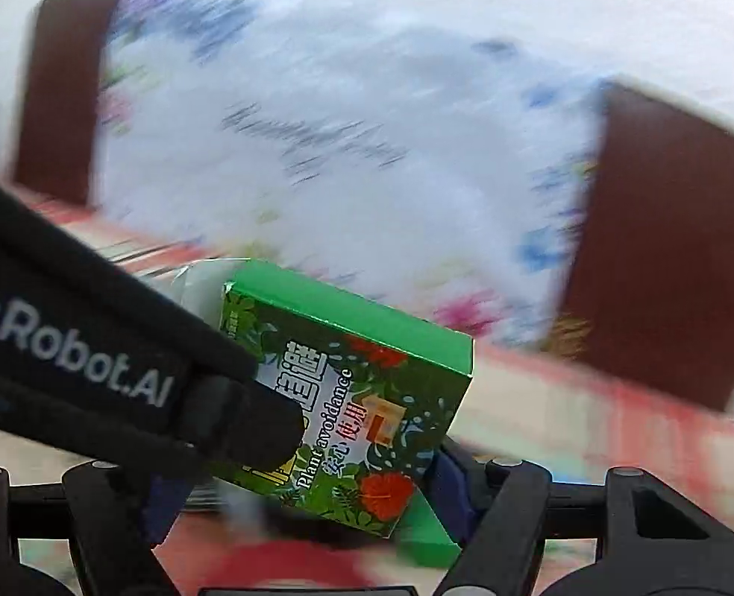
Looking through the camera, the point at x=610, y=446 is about 333 mm away.
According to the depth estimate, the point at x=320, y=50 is 455 mm from the camera.
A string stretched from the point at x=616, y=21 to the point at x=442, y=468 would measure 439 mm.
